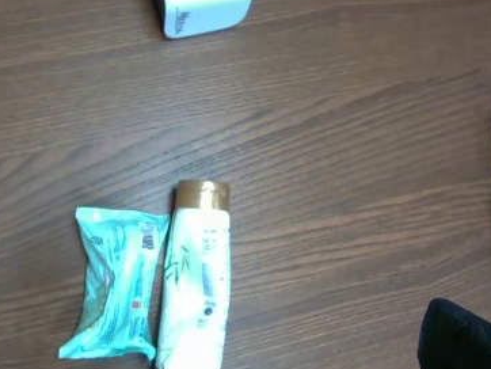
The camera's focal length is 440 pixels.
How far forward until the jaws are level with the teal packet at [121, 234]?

roughly 24.7cm

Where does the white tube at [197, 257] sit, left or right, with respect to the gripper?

right

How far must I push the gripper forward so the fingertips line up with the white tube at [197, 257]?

roughly 22.8cm

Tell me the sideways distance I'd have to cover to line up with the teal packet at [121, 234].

5.3cm left

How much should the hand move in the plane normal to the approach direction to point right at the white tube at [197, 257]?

1.3cm right; 15.7cm down

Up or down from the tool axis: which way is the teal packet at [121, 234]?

down

